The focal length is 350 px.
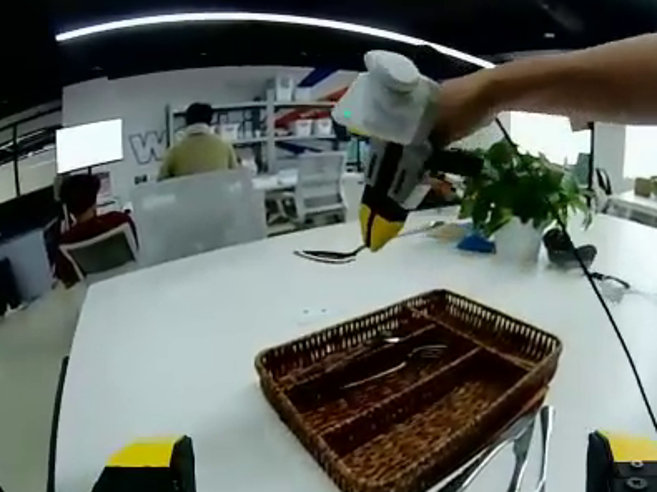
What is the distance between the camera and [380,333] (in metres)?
0.529

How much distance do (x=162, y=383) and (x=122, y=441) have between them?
123 mm

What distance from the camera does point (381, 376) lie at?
43.1 cm

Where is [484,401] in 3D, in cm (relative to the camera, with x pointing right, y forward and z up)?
(18.6, 36.2, -18.6)

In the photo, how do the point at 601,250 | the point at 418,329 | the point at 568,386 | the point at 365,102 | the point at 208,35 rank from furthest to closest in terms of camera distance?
the point at 208,35, the point at 601,250, the point at 418,329, the point at 568,386, the point at 365,102

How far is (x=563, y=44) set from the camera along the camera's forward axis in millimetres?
3682

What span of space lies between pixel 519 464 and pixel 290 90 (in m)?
6.019

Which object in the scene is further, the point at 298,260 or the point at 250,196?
the point at 250,196

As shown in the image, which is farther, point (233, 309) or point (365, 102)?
point (233, 309)

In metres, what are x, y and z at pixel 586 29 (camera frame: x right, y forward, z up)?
(3.097, 2.945, 2.994)

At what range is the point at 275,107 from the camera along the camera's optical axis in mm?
5483

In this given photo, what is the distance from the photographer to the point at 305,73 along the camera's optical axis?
566.1 cm

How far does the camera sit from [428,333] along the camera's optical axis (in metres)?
0.476

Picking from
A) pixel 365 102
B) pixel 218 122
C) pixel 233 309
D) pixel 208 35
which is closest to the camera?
pixel 365 102

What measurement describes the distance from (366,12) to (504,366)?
4.707 meters

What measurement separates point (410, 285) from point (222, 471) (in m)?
0.552

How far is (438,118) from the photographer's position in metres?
0.290

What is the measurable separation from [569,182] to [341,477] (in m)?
0.822

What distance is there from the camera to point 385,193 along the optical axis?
0.351m

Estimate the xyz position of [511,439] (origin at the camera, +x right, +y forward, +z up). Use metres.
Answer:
(0.194, 0.298, -0.207)

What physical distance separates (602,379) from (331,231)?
98.1 cm

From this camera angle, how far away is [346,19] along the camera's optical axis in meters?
3.981
